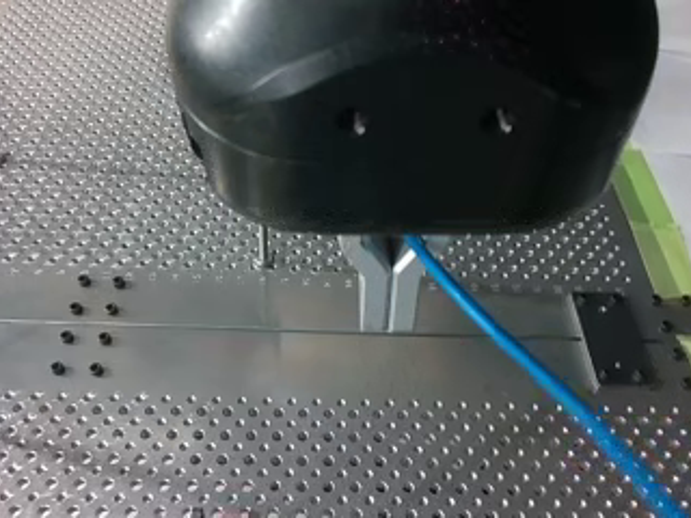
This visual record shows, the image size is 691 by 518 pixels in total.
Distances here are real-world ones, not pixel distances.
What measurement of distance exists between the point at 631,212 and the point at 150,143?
1.707 ft

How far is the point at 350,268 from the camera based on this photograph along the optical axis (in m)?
0.623

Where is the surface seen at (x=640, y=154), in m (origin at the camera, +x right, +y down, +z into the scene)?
(0.340, -0.121, 0.770)

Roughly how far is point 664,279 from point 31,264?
0.598 meters

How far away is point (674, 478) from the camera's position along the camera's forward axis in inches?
20.22

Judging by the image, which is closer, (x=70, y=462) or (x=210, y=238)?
(x=70, y=462)

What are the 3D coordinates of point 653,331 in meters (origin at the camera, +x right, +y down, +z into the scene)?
(0.281, 0.066, 0.605)

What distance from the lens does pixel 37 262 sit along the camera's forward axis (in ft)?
1.954

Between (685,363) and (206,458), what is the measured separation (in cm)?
42.0

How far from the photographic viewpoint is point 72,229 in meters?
0.625

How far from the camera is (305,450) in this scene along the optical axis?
500mm

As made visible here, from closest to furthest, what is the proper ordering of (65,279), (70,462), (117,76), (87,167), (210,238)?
1. (70,462)
2. (65,279)
3. (210,238)
4. (87,167)
5. (117,76)

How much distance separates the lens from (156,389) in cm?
52.3

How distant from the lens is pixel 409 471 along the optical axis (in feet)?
1.629

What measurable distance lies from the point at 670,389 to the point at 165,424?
42.2 cm

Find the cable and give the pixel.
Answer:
(543, 378)

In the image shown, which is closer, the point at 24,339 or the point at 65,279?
the point at 24,339

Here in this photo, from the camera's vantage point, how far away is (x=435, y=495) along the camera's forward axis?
1.596ft
